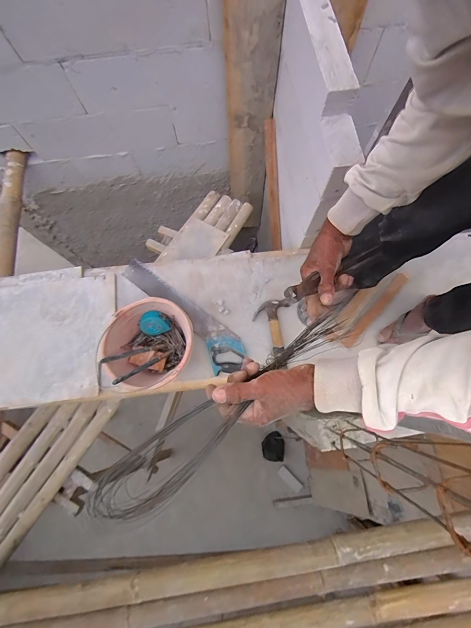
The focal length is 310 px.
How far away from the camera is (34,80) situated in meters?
0.93

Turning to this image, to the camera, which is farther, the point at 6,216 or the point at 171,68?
the point at 6,216

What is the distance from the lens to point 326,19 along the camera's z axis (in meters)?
0.70

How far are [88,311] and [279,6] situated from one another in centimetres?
109.5

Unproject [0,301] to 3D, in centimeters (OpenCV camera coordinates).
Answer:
(-76.8, -4.6, 100.9)

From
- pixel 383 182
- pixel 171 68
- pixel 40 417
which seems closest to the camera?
pixel 383 182

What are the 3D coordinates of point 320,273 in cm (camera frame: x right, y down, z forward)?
(14.4, -7.1, 51.0)

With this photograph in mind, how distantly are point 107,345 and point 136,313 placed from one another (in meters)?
0.12

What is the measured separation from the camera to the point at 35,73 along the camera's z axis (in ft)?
2.99

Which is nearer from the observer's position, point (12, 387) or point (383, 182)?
point (383, 182)

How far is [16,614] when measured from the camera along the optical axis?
2.845 feet

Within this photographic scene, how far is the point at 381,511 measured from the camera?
1.85 m

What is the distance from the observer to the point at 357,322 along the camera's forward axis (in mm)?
986

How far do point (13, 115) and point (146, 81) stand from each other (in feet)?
1.63

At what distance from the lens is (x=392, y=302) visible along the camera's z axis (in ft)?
3.31

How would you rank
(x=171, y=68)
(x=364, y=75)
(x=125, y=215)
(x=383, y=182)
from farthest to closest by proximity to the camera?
(x=125, y=215) → (x=364, y=75) → (x=171, y=68) → (x=383, y=182)

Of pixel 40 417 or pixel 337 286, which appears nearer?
pixel 337 286

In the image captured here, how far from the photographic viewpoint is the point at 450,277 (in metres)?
1.03

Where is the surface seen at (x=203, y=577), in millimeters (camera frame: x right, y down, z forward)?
(-83, 687, 877)

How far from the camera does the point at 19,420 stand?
1.35m

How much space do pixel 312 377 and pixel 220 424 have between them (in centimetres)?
262.3

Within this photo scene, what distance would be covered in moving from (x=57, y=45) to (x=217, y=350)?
1.11 meters

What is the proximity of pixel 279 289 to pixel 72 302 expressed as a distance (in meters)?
0.68
